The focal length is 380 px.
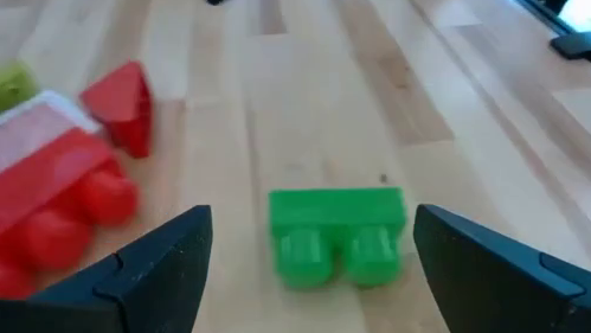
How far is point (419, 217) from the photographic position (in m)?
0.107

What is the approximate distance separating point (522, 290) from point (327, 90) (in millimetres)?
232

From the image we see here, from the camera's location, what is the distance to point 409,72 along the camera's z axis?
300 mm

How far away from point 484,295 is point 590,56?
32.3 centimetres

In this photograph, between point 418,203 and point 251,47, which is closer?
point 418,203

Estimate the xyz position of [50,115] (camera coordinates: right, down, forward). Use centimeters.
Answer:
(-16.1, -3.3, 24.4)

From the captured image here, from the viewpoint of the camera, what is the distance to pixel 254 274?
0.191m

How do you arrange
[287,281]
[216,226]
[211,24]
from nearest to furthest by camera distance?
[287,281] → [216,226] → [211,24]

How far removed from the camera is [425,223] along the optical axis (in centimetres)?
10.3

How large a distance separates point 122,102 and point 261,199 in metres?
0.104

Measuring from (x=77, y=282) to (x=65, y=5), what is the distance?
0.426 meters

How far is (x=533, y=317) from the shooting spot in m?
0.066

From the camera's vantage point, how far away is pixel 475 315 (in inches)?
3.20

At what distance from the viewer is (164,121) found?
266 millimetres

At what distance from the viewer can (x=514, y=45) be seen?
32.4cm

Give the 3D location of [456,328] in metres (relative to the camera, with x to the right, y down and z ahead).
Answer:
(0.037, 0.037, 0.089)

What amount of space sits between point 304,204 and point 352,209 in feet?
0.073

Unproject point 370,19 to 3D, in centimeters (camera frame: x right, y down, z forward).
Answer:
(6.9, -13.7, 35.5)

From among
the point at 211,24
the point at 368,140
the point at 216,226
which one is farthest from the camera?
the point at 211,24

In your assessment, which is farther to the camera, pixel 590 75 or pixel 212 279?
pixel 590 75

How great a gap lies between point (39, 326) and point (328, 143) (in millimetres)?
217

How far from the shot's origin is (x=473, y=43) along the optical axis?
32.6cm

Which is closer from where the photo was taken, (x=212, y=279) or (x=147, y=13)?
(x=212, y=279)
